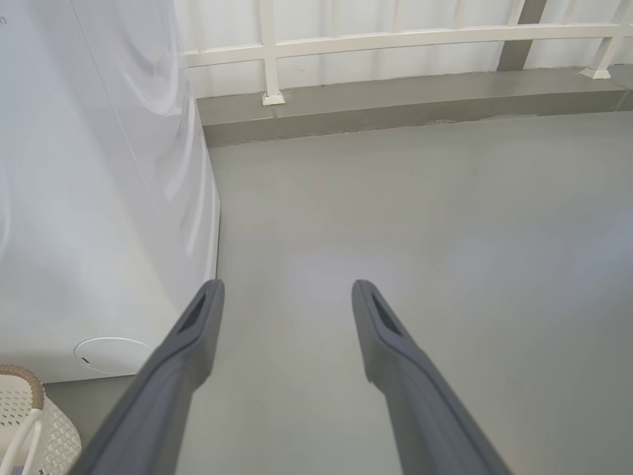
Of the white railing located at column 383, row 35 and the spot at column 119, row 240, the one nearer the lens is the spot at column 119, row 240.
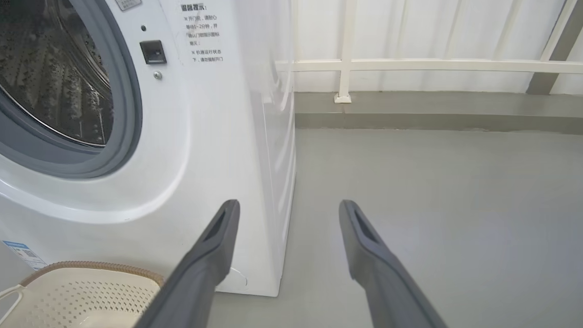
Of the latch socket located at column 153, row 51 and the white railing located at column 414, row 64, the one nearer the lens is the latch socket.
